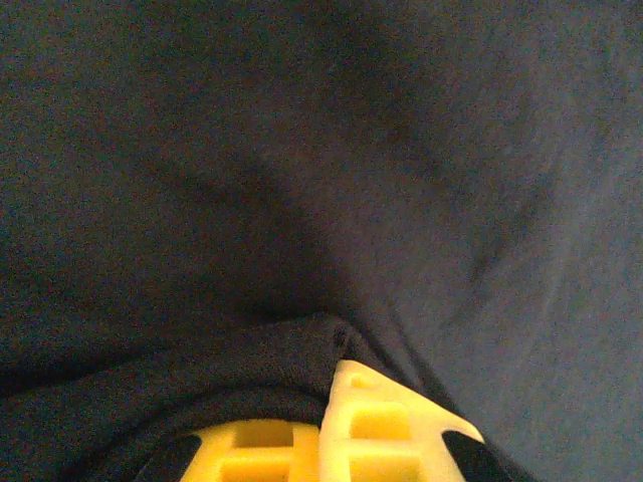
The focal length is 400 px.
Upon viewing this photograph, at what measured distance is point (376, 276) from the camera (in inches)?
4.49

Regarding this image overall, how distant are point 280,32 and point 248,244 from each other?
0.160 feet

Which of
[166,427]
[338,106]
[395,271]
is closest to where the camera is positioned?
[166,427]

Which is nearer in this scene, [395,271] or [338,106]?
[338,106]

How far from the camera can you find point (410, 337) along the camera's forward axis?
0.416 feet

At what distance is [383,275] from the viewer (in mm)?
115

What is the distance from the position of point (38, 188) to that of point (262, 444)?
0.07 m

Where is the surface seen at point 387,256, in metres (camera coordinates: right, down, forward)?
(0.020, 0.004, 0.113)

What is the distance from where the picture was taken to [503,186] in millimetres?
114

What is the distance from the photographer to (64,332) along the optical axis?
0.09 m

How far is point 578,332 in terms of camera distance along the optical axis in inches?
5.86

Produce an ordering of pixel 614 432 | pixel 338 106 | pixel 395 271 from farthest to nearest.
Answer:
1. pixel 614 432
2. pixel 395 271
3. pixel 338 106

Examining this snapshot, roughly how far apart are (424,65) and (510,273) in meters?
0.07

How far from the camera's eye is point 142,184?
8.7 centimetres

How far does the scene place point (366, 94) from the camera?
9.3 centimetres

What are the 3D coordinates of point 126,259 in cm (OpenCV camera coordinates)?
(-4.5, 0.4, 9.3)

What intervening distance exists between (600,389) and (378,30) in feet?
0.57

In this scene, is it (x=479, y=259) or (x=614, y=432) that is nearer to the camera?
(x=479, y=259)

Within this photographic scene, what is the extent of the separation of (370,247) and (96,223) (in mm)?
68

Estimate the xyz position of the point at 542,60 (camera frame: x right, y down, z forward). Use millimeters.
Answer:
(59, -47, 102)

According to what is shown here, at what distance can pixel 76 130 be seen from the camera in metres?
0.08
